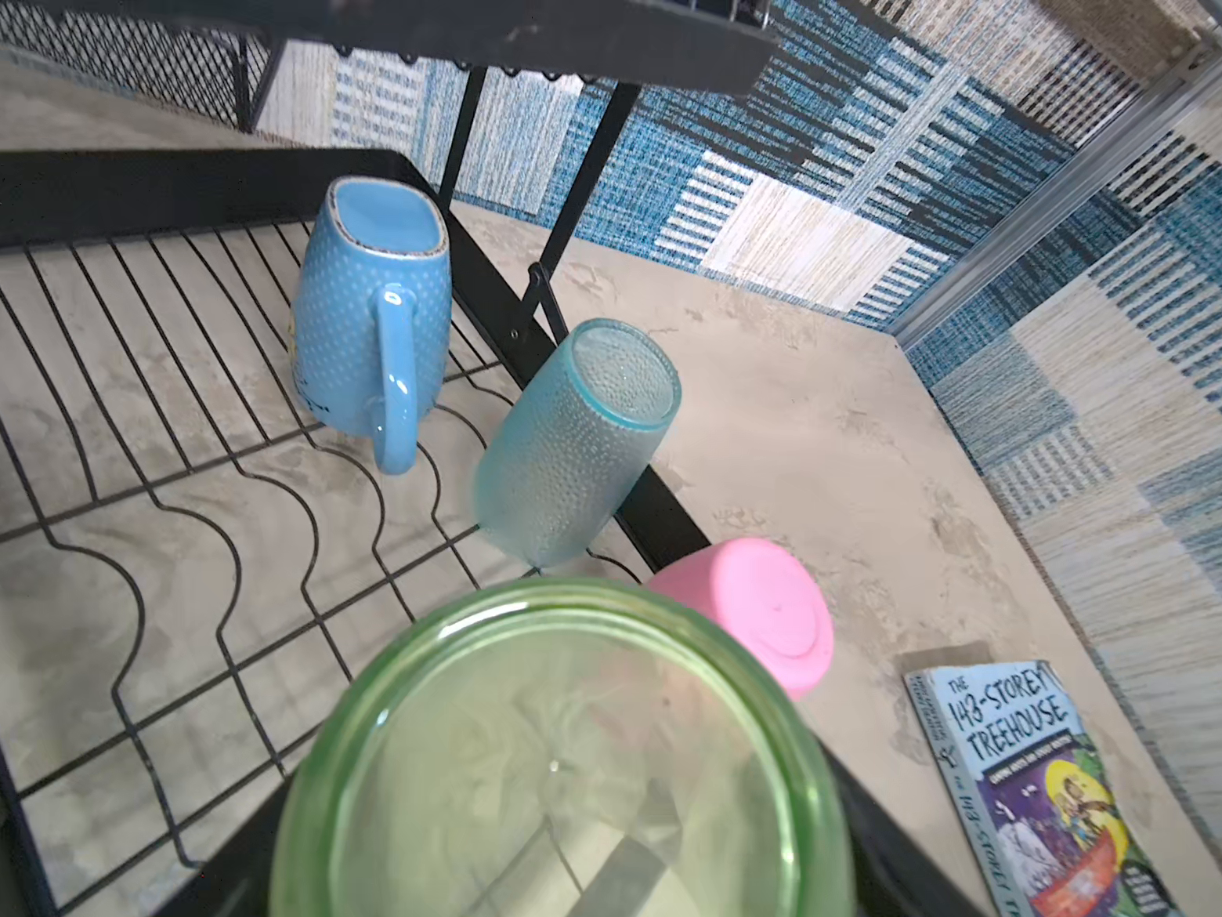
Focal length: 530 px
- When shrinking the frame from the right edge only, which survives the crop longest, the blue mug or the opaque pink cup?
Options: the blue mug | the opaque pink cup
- the blue mug
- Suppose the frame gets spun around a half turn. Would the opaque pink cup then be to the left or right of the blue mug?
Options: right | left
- left
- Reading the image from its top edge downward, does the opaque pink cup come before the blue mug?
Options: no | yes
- no
